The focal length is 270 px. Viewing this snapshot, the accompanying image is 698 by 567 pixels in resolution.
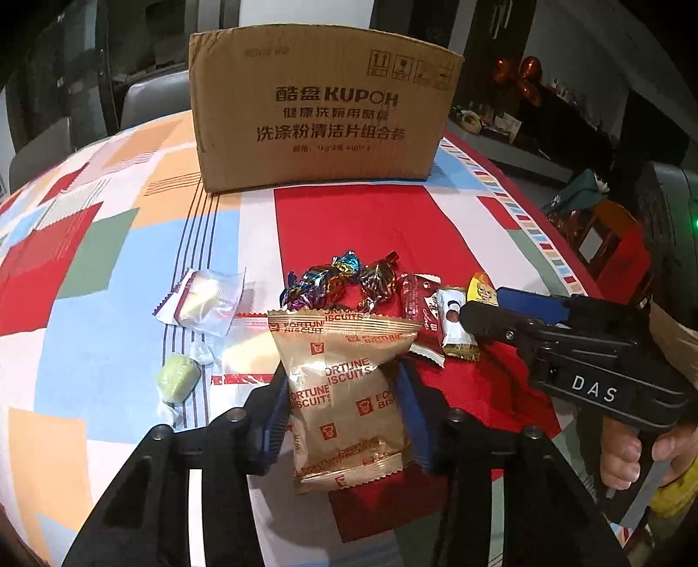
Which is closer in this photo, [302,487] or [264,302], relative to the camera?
[302,487]

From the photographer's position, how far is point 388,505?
0.324ft

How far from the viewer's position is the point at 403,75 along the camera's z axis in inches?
6.43

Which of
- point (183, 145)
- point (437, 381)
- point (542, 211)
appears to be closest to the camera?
point (437, 381)

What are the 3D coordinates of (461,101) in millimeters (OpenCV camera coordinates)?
(1034, -1746, 1764)

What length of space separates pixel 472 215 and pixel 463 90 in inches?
95.25

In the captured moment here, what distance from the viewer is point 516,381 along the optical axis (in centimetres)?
14.4

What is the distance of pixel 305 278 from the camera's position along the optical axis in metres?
0.15

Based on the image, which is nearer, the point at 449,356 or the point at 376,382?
the point at 376,382

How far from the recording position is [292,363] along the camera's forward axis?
0.348 ft

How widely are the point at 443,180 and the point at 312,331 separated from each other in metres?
0.27

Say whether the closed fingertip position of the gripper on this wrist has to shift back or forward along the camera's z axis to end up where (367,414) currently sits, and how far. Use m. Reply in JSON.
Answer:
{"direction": "back", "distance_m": 0.027}

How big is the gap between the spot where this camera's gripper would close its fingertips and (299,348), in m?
0.03

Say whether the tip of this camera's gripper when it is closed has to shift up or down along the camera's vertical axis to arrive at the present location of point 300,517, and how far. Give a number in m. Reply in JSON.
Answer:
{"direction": "down", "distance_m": 0.067}

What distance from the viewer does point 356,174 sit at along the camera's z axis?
0.801 feet

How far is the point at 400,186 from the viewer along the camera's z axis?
0.26 m

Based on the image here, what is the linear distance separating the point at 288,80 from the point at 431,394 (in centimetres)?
21.9

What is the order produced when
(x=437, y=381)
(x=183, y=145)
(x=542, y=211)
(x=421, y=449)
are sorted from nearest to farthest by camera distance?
(x=421, y=449)
(x=437, y=381)
(x=183, y=145)
(x=542, y=211)

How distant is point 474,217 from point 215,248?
244 mm

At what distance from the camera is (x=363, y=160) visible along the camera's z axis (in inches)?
9.10

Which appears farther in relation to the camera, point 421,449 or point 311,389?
point 311,389

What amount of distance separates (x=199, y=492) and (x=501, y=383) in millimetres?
181

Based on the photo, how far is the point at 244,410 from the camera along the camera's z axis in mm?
80

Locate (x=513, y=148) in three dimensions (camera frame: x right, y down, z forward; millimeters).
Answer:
(1556, -1371, 1854)

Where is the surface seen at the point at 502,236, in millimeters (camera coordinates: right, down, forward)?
(160, -61, 237)

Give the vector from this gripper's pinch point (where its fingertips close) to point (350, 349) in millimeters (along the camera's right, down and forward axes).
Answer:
(2, -13, -23)

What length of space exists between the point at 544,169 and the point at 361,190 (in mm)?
3127
